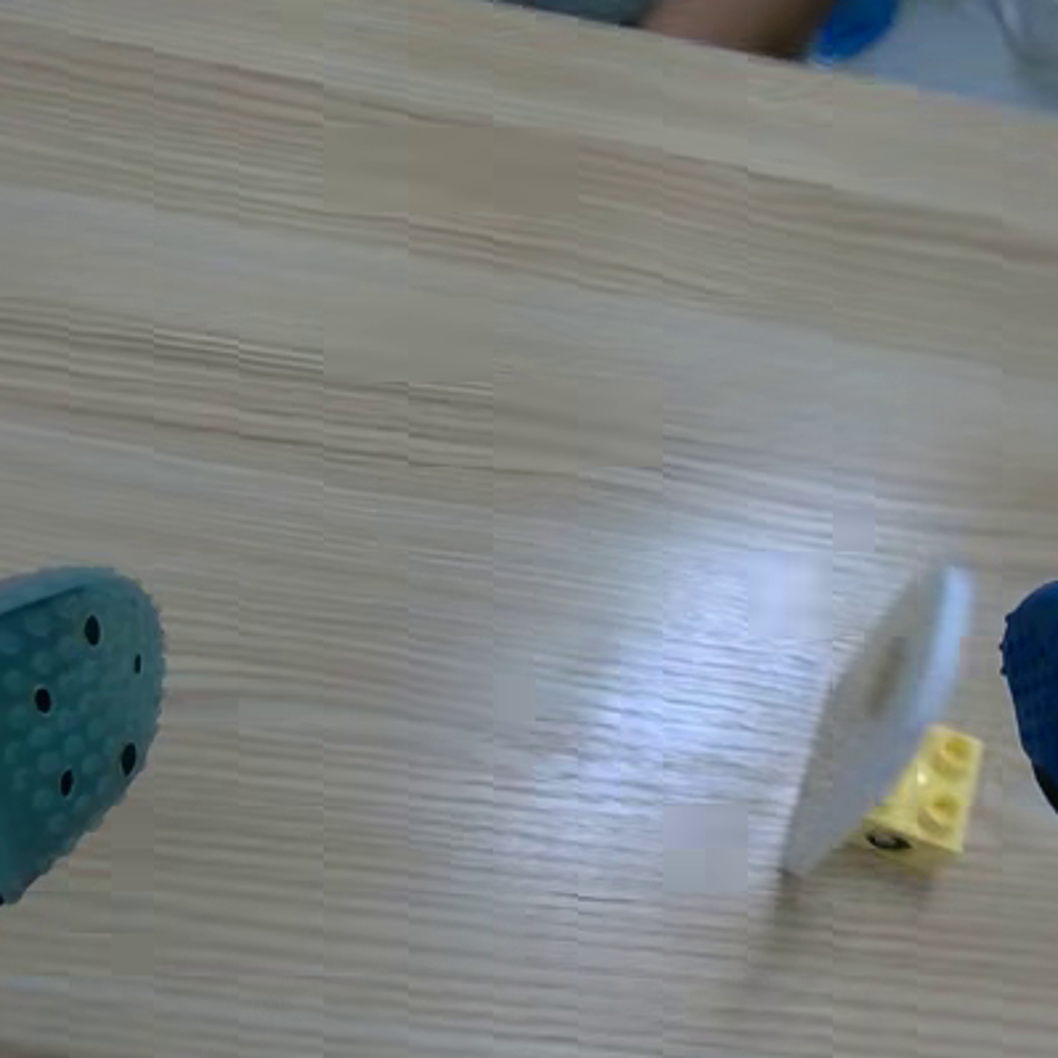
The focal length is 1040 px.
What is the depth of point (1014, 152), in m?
0.438
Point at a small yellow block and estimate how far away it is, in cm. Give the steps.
Pixel: (929, 794)
Edges: (910, 846), (938, 724)
Span in the image = sqrt((938 - 910)^2 + (846 - 724)^2) = 125 px
Actual span: about 3.2 cm
Distance from the camera = focal length * actual span / span in the image = 1040 * 3.2 / 125 = 26.6 cm
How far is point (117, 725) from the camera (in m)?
0.105
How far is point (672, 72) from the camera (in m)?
0.424
